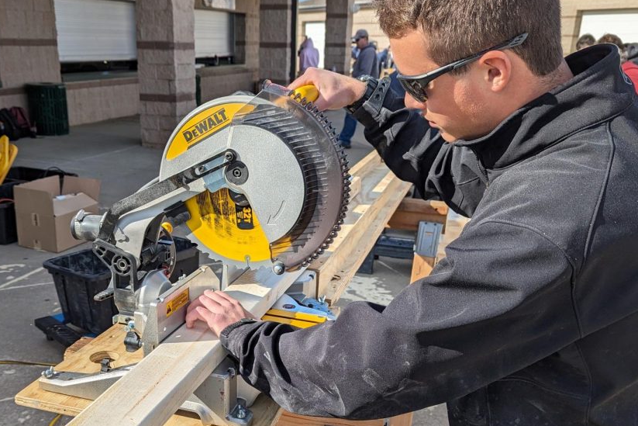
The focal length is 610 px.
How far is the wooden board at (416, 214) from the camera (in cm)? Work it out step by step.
Edge pixels: (393, 213), (446, 219)
Physical size ≈ 33.4 cm
Apparent size = √((446 − 393)² + (219 − 213)²) = 53 px
Depth = focal length × physical size / apparent size = 610 × 33.4 / 53 = 384.4 cm
